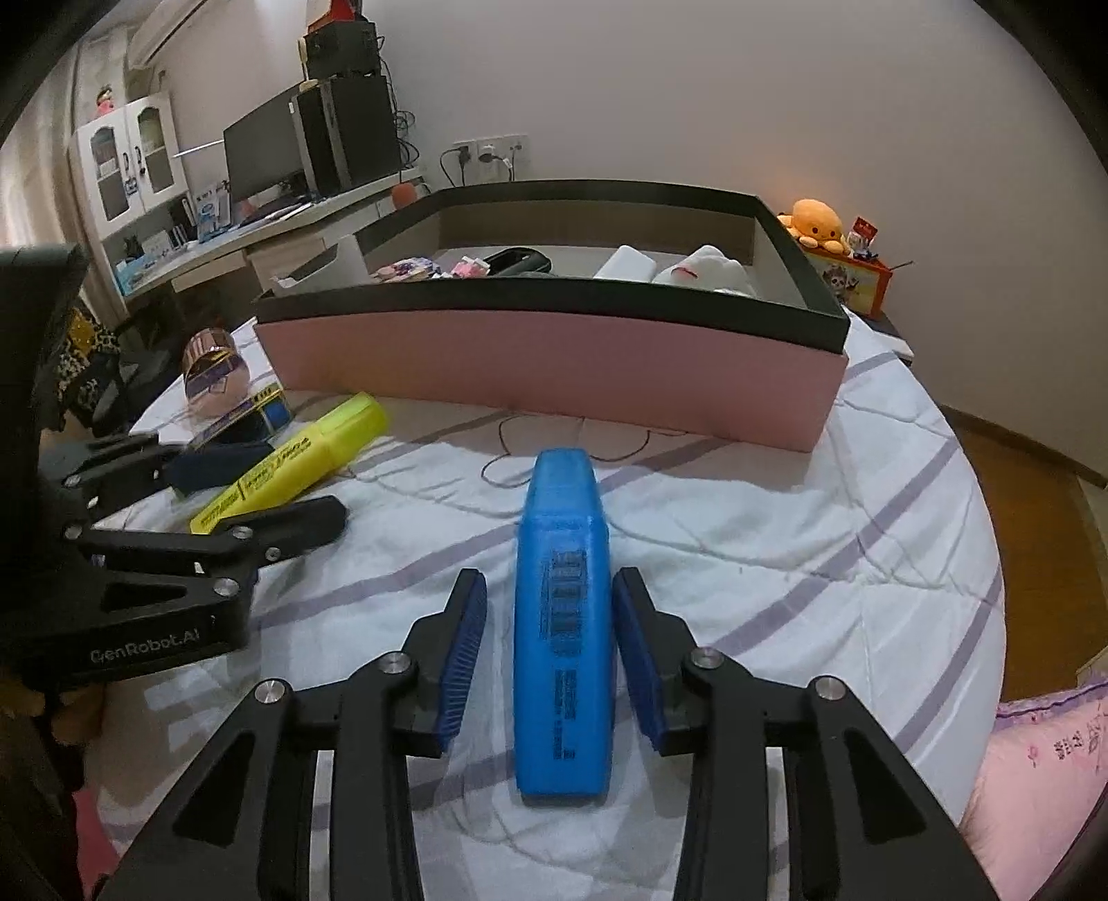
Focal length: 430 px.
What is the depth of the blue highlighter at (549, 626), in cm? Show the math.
Physical span ≈ 2.4 cm
Endpoints: (513, 626), (612, 627)
Span in pixels = sqrt((612 - 513)^2 + (627 - 626)^2) = 99 px
Distance from the camera = focal length * physical span / span in pixels = 430 * 2.4 / 99 = 10.4 cm
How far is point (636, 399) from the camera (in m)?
0.155
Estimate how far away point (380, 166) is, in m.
0.944
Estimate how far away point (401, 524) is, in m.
0.140
